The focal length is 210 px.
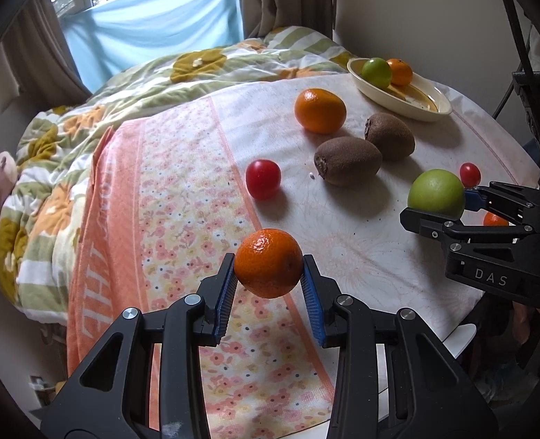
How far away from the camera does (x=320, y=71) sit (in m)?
0.626

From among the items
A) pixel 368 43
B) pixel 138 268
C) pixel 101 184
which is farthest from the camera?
pixel 368 43

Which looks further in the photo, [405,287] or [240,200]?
[240,200]

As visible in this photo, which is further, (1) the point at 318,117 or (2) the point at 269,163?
(1) the point at 318,117

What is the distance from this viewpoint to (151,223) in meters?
0.173

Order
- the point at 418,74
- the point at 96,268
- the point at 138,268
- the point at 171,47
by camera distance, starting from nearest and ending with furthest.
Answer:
the point at 96,268
the point at 138,268
the point at 418,74
the point at 171,47

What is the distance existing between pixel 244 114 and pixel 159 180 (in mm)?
134

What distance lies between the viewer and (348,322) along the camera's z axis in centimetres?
6.7

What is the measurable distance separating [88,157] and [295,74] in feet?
2.656

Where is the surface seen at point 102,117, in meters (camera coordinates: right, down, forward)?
(-0.682, -0.396, 0.587)

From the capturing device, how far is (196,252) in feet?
0.522

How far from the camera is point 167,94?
1.942 feet

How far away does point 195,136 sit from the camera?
0.749 ft

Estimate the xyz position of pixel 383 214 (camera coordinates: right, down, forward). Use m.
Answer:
(0.099, -0.003, 0.169)

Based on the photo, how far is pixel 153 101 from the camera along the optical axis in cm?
57.8

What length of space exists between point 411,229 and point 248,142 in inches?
7.02

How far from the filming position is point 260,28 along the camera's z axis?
0.852 m

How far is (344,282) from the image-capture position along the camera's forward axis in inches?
5.65

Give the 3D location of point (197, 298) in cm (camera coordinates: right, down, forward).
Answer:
(-2.8, 3.1, 7.6)

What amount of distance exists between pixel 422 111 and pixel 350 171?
0.591 ft

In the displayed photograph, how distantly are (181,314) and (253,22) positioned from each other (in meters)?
1.398

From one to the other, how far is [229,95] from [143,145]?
14.5 cm

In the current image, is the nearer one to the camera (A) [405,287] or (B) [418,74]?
(A) [405,287]
